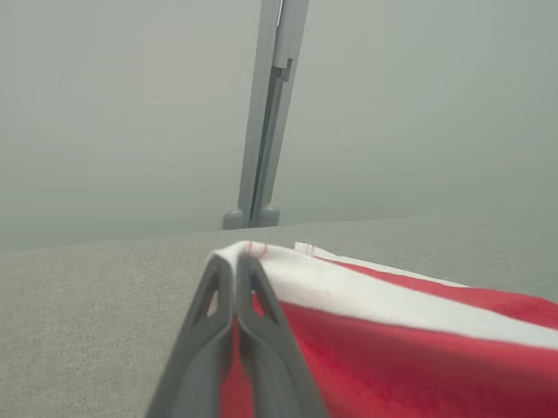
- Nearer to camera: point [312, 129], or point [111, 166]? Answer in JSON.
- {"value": "point [111, 166]"}
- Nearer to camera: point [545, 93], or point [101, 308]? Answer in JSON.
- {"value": "point [101, 308]"}
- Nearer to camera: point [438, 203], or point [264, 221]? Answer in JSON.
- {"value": "point [264, 221]"}
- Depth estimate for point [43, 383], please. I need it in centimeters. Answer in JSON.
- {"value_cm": 20.1}
